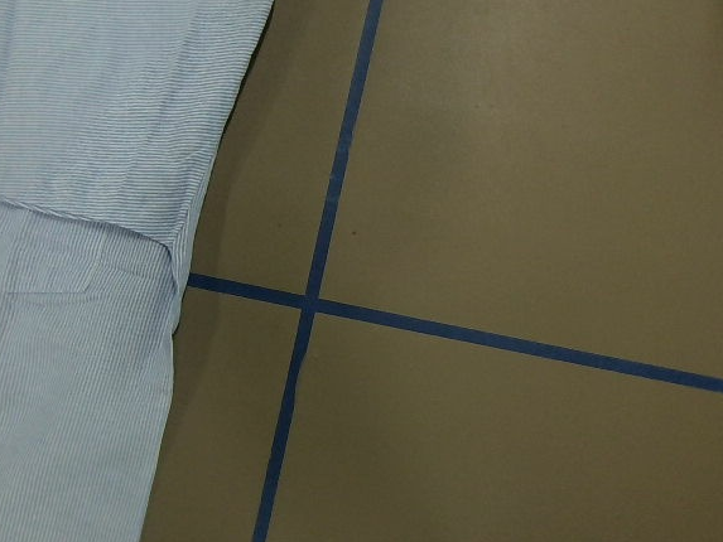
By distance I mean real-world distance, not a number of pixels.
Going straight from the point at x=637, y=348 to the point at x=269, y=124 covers 31.5 centimeters.
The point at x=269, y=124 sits 43.0 centimeters from the camera.
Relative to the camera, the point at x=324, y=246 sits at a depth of 42.6 centimeters.
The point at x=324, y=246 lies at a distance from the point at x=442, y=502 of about 20.2 centimeters.
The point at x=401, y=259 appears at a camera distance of 42.5 centimeters.
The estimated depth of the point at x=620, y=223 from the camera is 42.5 centimeters.
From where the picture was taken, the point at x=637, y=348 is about 42.1 centimeters away.
